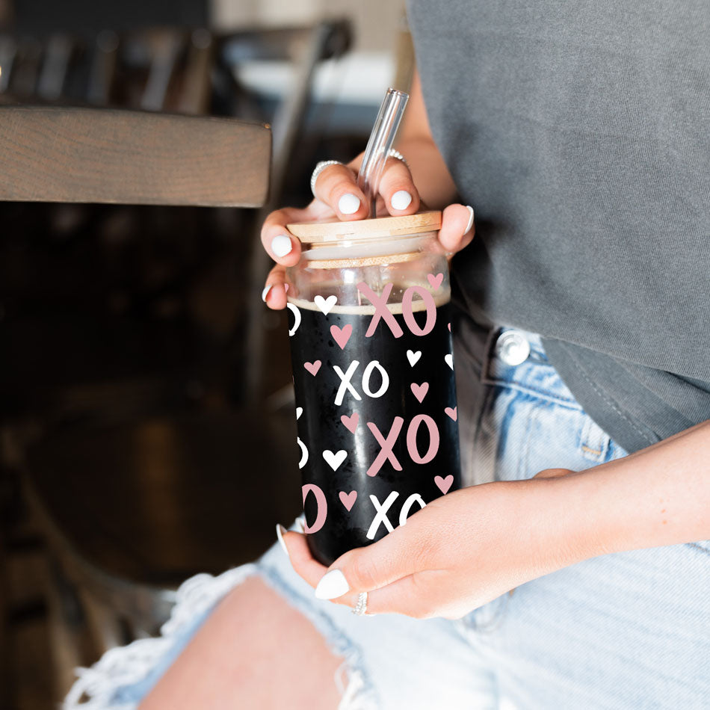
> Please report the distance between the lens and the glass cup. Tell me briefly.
Around 55.0 centimeters.
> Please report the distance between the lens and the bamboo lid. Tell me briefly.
Around 52.2 centimeters.
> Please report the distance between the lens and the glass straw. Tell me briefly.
Around 56.0 centimeters.
